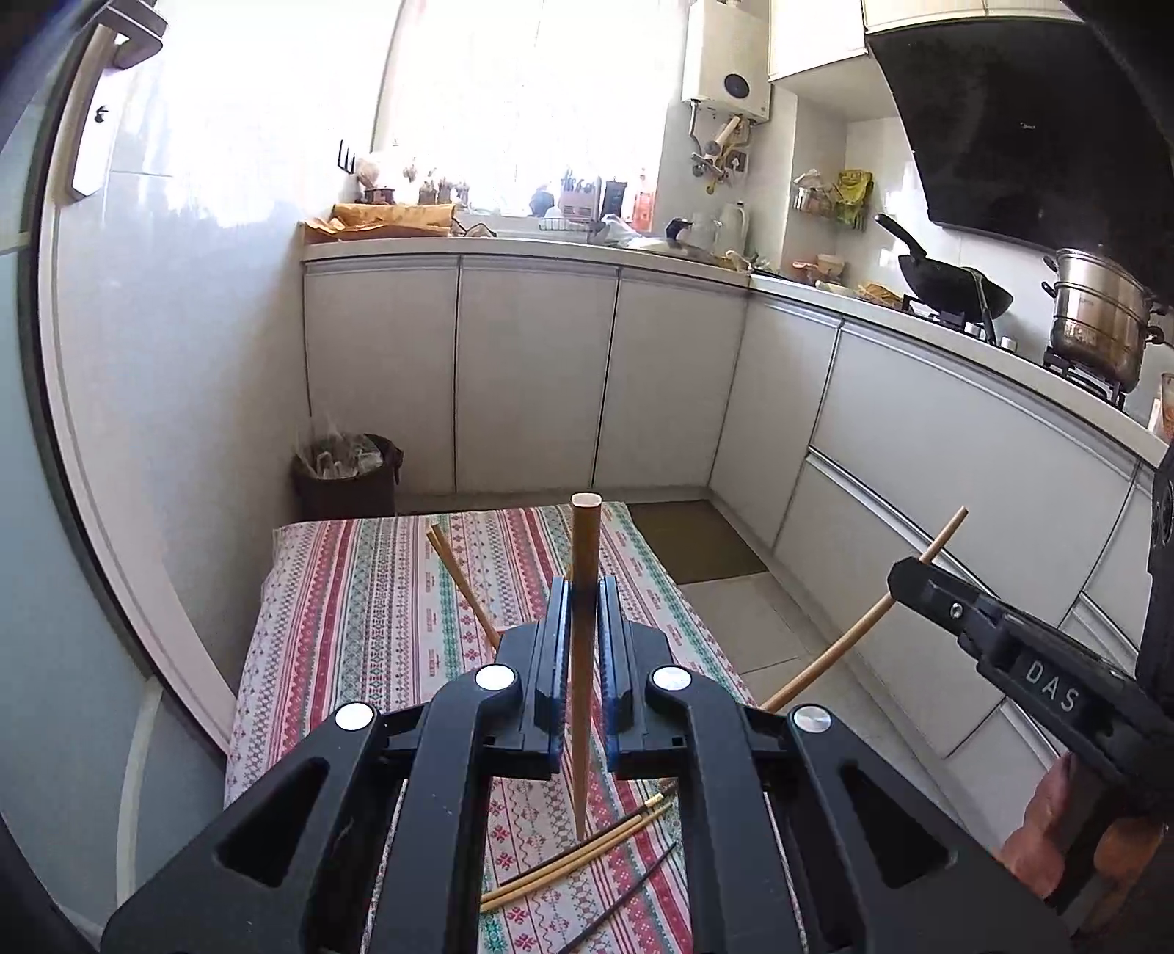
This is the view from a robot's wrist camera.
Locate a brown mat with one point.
(690, 539)
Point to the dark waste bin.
(348, 487)
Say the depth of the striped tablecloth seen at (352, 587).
The camera is 560 millimetres from the striped tablecloth seen at (352, 587).
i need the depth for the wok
Somewhere near 686 millimetres.
